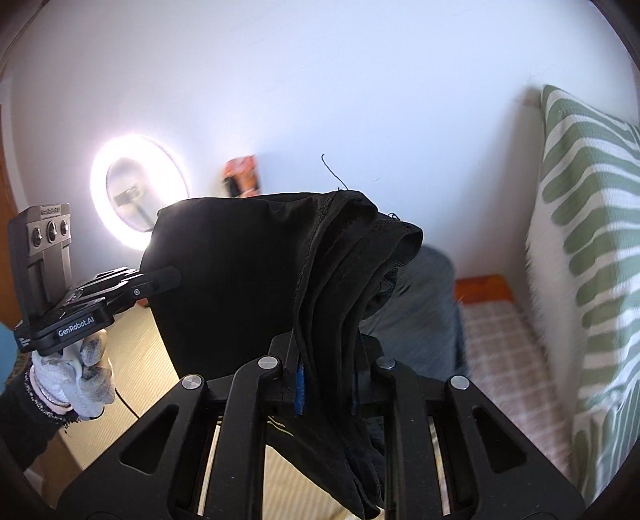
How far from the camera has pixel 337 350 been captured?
0.091m

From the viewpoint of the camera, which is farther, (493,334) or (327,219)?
(493,334)

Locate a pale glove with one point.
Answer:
(80, 380)

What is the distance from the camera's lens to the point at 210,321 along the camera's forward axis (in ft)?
0.630

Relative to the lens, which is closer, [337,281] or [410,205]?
[337,281]

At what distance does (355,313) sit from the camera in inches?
3.67

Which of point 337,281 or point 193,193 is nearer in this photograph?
point 337,281

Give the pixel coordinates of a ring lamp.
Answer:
(138, 186)

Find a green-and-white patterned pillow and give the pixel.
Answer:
(592, 224)

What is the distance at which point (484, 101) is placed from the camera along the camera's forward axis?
284 mm

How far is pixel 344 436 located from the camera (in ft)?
0.286

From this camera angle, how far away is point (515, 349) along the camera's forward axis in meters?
0.301

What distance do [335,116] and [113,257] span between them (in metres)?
0.864

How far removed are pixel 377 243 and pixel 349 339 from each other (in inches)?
1.59

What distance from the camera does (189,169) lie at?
1.432 ft

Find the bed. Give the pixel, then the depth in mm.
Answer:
[500,332], 335 mm

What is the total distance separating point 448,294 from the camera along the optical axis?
0.927 ft

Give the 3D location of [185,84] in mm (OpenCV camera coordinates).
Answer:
(-266, -341, 339)

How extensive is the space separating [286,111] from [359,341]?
1.304 ft

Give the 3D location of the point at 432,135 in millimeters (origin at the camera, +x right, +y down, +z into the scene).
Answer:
(185, -202, 341)
